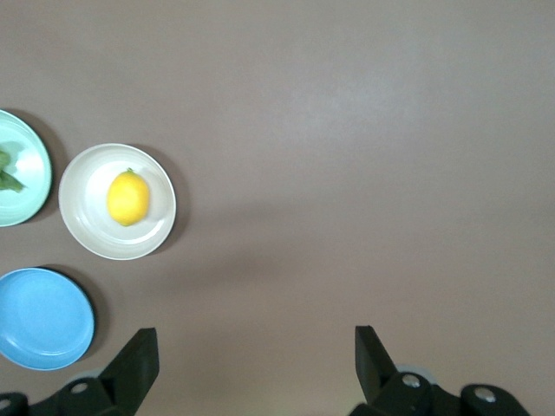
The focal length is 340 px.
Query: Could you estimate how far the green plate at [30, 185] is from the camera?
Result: 57.9 cm
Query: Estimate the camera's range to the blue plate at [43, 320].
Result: 62.0 cm
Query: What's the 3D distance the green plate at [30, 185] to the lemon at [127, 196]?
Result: 20.7 cm
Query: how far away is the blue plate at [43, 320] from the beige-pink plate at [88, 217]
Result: 22.1 cm
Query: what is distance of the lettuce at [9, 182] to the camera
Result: 56.9 cm
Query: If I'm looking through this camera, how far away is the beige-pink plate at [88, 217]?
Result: 58.4 cm
